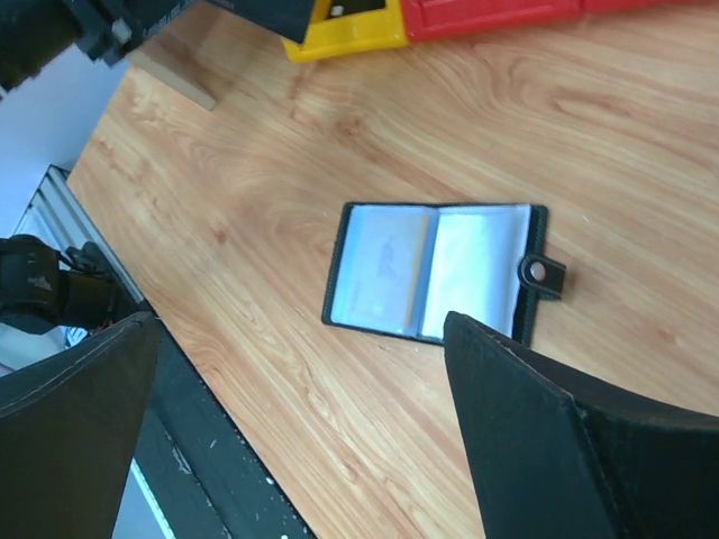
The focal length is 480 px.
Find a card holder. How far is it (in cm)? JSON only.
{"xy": [428, 258], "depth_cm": 34.8}
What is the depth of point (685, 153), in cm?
27.8
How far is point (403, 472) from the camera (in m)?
0.336
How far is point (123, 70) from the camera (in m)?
0.727
